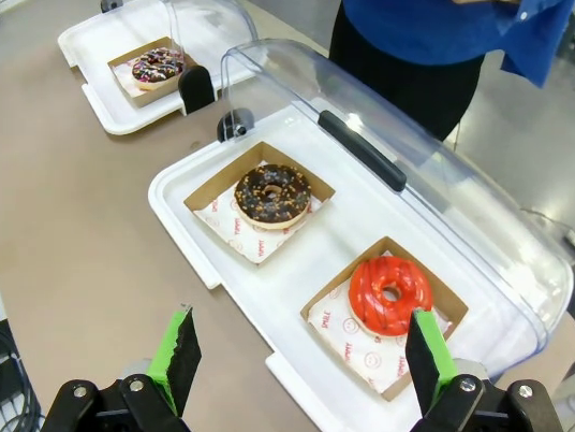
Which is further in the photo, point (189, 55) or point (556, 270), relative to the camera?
point (189, 55)

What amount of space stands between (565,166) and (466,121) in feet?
2.162

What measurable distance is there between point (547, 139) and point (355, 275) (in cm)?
214.3

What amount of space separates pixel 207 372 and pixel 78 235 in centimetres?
25.5

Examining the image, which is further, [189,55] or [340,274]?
[189,55]

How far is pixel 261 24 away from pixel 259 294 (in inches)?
26.31

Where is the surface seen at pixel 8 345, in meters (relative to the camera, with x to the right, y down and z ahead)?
(-0.464, 0.215, 0.498)

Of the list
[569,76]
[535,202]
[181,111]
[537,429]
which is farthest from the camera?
[569,76]

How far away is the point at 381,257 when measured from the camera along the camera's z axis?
0.426 m

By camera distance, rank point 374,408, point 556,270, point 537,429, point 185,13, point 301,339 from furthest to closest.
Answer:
point 185,13 → point 301,339 → point 374,408 → point 556,270 → point 537,429

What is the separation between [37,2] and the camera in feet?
7.578

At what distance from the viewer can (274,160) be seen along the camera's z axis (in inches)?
20.59

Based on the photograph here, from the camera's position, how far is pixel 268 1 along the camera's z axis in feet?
8.294

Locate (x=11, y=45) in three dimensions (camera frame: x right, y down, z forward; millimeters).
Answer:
(-1862, -1133, 1945)

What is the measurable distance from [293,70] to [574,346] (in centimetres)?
50.3

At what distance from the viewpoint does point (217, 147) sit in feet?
1.711

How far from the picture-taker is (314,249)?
0.465 meters

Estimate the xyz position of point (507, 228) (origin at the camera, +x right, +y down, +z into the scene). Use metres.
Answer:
(0.182, 0.011, 0.285)

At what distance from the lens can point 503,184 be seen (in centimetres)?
169.6

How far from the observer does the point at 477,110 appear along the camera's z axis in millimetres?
1989

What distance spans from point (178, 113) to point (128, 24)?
0.366 meters

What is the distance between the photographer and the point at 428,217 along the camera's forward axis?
274 mm

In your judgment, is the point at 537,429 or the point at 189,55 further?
the point at 189,55
